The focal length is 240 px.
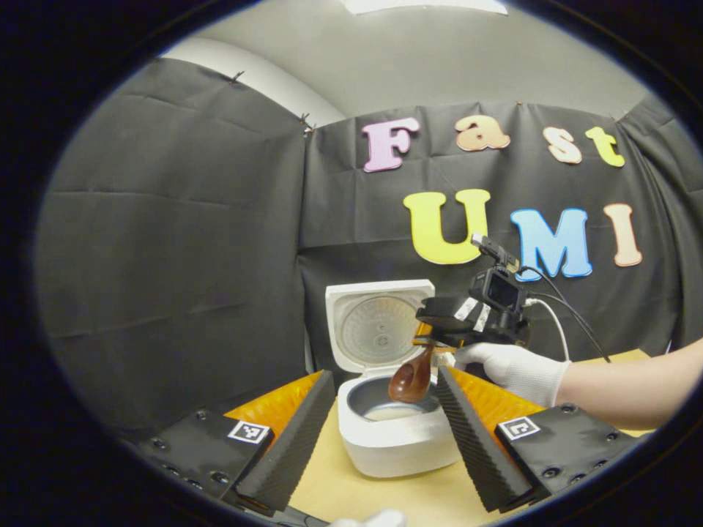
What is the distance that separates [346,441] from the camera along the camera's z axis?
279mm

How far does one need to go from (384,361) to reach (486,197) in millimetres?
832

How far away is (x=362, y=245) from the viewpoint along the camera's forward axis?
3.437 feet

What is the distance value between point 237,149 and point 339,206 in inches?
23.25

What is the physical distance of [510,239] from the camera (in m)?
0.790

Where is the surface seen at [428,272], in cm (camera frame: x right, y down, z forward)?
(31.9, 4.3, 92.9)

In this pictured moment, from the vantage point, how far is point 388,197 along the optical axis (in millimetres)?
1021

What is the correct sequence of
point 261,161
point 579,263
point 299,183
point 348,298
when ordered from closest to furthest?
1. point 348,298
2. point 579,263
3. point 261,161
4. point 299,183

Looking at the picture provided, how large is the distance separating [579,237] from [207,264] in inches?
58.48

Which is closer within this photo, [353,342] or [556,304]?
[353,342]

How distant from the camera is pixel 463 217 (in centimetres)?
88.1

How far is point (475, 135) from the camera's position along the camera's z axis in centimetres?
86.1

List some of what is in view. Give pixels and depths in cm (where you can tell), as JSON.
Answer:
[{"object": "worktop", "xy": [381, 497]}, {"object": "glossy brown wooden spoon", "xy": [413, 377]}, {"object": "white rice cooker", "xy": [392, 432], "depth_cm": 28.9}]

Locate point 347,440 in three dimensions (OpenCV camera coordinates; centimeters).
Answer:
(-2.0, 32.6, 27.6)

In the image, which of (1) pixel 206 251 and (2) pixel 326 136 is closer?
(1) pixel 206 251

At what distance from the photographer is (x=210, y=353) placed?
0.685 m

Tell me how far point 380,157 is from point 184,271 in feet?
3.396

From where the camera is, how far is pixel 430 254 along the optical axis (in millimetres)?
924
